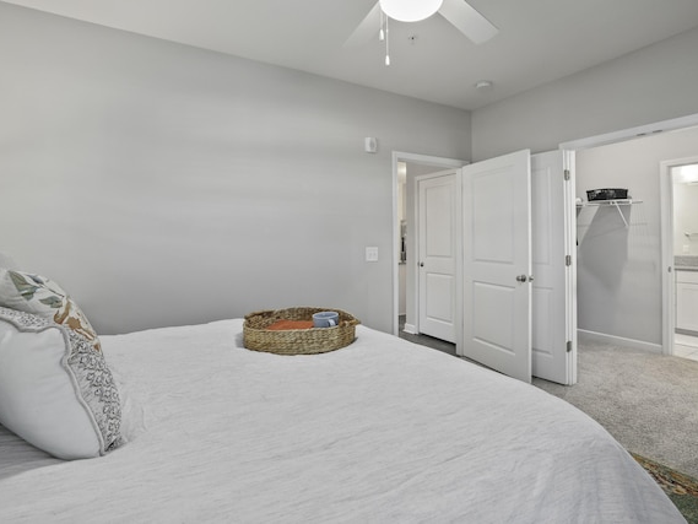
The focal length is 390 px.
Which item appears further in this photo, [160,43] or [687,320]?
[687,320]

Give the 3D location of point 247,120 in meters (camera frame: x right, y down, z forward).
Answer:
(-0.76, -1.06, 2.92)

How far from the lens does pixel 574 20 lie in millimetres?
2376

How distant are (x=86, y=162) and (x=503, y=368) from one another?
3551 millimetres

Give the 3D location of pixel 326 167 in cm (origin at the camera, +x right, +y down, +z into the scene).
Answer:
(-18, -79, 323)

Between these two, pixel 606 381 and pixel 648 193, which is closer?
pixel 606 381

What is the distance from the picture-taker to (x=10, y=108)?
2.27 metres

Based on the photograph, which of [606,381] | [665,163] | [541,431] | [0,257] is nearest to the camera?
[541,431]

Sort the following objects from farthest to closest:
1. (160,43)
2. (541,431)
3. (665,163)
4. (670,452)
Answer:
(665,163) > (160,43) > (670,452) > (541,431)

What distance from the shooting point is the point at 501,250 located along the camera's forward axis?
3.43 metres

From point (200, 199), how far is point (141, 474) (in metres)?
2.31

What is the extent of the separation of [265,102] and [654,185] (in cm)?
414

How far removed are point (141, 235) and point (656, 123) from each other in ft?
12.0

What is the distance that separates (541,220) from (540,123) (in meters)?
0.89

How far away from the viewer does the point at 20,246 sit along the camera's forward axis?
229 centimetres

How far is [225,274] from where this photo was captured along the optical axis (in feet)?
9.41

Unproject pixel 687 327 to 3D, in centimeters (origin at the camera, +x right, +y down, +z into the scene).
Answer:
(418, 80, 466)

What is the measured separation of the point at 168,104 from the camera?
2.67 m

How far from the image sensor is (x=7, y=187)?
2270 millimetres

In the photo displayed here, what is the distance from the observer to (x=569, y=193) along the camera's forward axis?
320 cm

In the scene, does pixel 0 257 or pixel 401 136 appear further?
pixel 401 136

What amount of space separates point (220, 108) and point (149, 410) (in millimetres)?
2385

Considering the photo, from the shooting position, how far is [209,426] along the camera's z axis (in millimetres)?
930
